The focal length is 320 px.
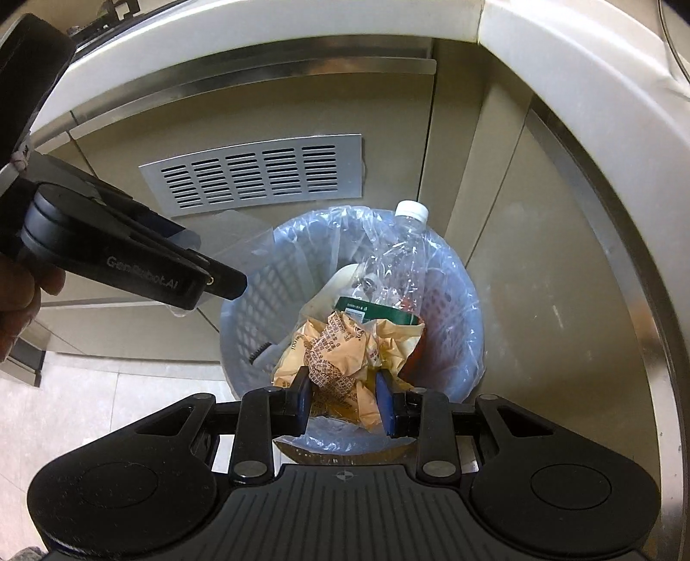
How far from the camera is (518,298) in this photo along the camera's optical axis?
208 mm

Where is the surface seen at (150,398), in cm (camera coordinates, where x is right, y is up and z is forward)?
(-55.0, -32.6, 78.9)

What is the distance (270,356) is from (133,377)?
80.1 centimetres

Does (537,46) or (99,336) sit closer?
(537,46)

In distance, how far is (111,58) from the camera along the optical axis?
14.4 centimetres

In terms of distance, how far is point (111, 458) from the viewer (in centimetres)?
4.7

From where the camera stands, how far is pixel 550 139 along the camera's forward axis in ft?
0.464

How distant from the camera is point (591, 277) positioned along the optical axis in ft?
0.404

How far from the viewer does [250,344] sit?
0.955 ft

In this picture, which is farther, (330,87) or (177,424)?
(330,87)

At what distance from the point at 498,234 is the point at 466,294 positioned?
6.2 cm

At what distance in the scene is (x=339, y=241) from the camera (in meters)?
0.334

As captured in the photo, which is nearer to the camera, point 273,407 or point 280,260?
point 273,407

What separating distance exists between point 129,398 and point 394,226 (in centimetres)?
92.5

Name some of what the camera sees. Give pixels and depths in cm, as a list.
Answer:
- crumpled yellow paper wrapper (341, 349): 12.2 cm
- basket (253, 302): 30.6 cm
- metal vent grille (253, 173): 29.0 cm

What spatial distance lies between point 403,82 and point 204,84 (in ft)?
0.514

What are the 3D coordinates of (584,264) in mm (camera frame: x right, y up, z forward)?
(128, 12, 130)

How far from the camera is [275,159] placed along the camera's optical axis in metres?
0.278
